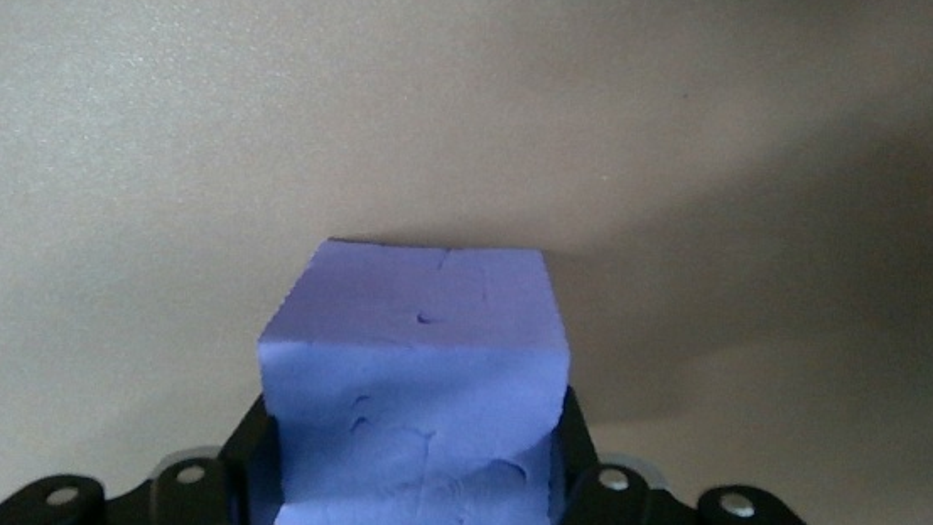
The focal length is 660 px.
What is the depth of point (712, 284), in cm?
18.0
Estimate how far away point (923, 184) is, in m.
0.169
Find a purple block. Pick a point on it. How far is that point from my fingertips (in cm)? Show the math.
Where the fingertips would meet: pixel (419, 435), depth ≈ 16.4 cm
Purple block: pixel (415, 362), depth ≈ 13.1 cm
Forward = object depth - fingertip depth = 13.1 - 16.4 = -3.3 cm
Right of the fingertips ≈ 0.1 cm
Down from the fingertips ≈ -2.7 cm
Straight-line distance = sqrt(forward^2 + right^2 + down^2) = sqrt((-3.3)^2 + 0.1^2 + (-2.7)^2) = 4.3 cm
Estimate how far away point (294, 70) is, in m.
0.173
